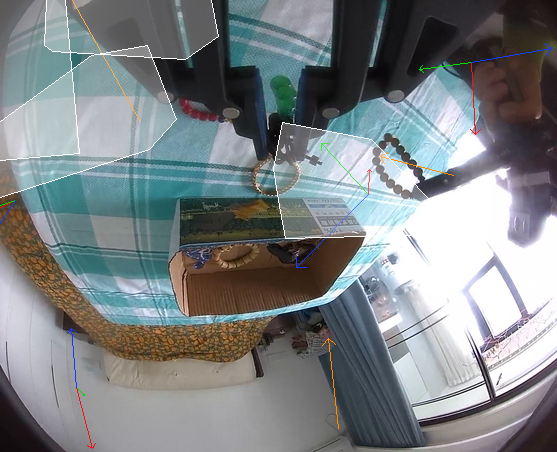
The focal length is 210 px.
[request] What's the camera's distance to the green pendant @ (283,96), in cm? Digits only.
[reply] 11.1
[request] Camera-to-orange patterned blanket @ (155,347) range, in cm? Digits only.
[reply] 140.6
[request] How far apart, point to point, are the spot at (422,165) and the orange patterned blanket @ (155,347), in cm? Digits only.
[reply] 223.1
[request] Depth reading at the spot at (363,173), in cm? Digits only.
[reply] 34.6
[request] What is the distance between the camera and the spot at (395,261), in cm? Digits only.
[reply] 286.9
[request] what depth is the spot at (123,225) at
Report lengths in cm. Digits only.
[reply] 25.9
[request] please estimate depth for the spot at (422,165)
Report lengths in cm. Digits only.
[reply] 38.4
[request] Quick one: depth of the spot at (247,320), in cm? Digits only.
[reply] 159.1
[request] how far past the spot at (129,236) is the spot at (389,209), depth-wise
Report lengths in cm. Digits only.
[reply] 18.2
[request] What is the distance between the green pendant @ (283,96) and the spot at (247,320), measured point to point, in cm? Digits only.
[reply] 179.6
